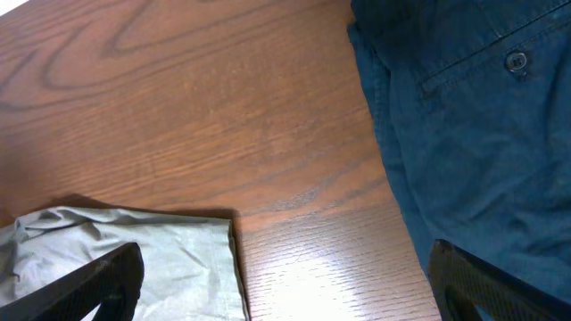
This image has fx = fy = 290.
**What two moves in the plane normal to the approach direction would put the TCP in line with the navy blue shorts @ (465, 59)?**
14.5 centimetres to the right and 4.9 centimetres up in the gripper's own frame.

**gripper pushed 30 centimetres where it points... still short of the navy blue shorts @ (465, 59)?**
no

